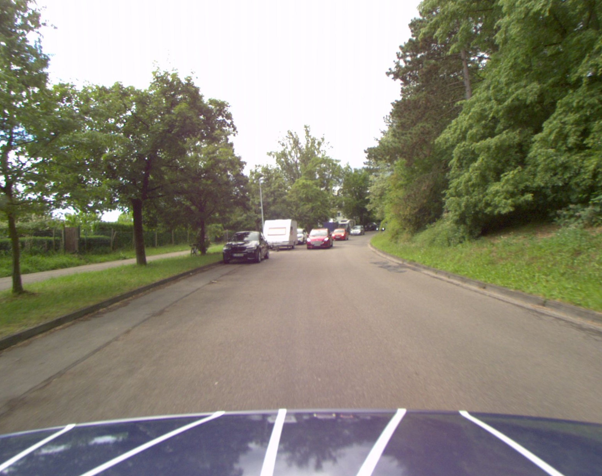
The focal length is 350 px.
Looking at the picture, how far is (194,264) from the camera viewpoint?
16279mm

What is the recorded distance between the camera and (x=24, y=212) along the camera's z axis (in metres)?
7.97

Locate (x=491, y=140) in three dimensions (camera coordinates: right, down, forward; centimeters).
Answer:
(704, -363, 1356)

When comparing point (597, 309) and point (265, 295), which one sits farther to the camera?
point (265, 295)

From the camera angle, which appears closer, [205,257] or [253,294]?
[253,294]

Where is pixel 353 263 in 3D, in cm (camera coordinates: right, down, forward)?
(288, 144, 2032)

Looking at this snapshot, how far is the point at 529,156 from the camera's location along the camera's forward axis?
482 inches

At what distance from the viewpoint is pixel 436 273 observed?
12418 millimetres

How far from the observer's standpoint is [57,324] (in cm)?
616

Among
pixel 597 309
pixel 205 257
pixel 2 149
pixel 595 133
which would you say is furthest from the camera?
pixel 205 257

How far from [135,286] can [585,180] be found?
496 inches

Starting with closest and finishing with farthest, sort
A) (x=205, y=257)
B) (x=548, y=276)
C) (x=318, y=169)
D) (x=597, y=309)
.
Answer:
(x=597, y=309), (x=548, y=276), (x=205, y=257), (x=318, y=169)

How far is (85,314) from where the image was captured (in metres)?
6.96

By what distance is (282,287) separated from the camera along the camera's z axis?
11838 millimetres

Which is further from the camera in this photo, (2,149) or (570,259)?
(570,259)

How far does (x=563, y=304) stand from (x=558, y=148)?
5498 mm

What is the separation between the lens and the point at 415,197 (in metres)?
18.7

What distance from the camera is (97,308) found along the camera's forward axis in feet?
24.4

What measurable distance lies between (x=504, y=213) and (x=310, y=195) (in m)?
46.2

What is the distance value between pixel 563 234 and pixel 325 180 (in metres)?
57.6

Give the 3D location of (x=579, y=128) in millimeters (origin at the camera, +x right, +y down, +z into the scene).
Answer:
(7395, -2914, 9817)

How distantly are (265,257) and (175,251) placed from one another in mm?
14300

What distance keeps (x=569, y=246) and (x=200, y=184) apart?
45.9 feet
